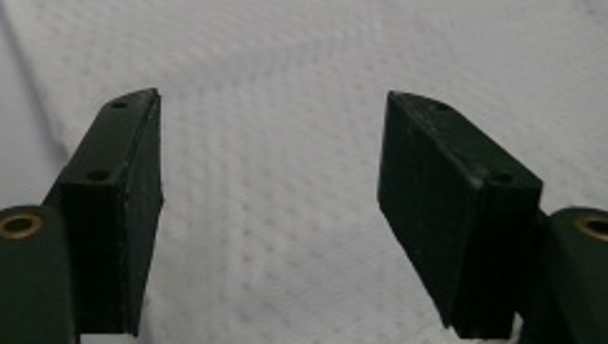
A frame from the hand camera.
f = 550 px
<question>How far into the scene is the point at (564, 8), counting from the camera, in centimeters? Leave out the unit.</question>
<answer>29.3</answer>
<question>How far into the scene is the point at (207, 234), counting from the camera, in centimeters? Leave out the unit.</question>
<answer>16.1</answer>
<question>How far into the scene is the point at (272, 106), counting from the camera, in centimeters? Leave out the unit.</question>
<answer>19.5</answer>
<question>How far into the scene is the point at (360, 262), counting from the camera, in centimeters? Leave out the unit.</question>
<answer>17.3</answer>
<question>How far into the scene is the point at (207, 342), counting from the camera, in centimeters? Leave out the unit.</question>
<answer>14.6</answer>
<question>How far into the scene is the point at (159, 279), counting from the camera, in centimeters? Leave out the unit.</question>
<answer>15.0</answer>
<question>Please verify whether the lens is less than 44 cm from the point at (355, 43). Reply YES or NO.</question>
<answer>YES.</answer>
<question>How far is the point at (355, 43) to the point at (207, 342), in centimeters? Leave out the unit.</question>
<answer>13.6</answer>
